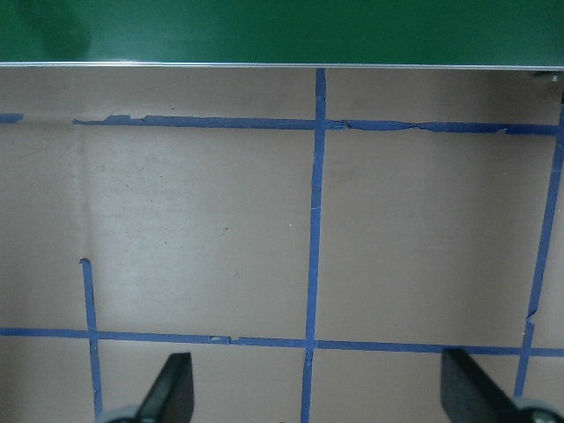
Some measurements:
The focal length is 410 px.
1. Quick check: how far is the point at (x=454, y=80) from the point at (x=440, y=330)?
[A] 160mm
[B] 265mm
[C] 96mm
B
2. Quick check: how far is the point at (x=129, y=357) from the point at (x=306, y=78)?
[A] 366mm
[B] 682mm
A
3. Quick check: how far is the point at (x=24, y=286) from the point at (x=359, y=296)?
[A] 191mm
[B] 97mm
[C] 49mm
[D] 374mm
D
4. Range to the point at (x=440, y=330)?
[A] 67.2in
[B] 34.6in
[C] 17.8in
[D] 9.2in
C
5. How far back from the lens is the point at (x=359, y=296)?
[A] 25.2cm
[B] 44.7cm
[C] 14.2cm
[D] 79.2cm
B
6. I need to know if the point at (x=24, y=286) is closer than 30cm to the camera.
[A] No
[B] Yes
A
